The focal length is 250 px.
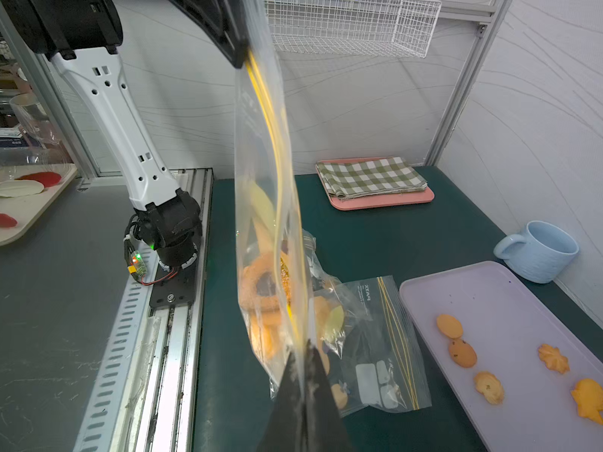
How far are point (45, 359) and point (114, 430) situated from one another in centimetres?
15.3

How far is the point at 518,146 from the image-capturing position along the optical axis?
0.63 metres

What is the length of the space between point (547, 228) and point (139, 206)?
811 millimetres

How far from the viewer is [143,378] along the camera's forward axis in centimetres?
36.4

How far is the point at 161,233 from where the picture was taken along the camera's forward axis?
0.39 meters

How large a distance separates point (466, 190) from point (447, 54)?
37.2 centimetres

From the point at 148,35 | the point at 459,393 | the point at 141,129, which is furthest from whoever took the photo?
the point at 148,35

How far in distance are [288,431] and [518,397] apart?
0.51 metres

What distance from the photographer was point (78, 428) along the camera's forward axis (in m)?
0.32

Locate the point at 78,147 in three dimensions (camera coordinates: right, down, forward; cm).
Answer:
(-54.9, -18.1, 62.1)

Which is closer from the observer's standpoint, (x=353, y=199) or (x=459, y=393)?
(x=459, y=393)

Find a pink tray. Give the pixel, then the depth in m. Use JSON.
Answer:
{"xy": [380, 201], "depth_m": 0.700}

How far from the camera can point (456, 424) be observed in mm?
362

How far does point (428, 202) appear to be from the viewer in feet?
2.41

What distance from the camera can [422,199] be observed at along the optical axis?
0.73 meters

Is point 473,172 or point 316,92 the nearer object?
point 316,92

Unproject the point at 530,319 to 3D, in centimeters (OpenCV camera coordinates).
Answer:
(43.7, 16.8, 49.0)

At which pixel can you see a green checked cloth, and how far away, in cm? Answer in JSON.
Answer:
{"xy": [372, 175], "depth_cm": 78.4}

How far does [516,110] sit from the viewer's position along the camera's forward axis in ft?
2.06
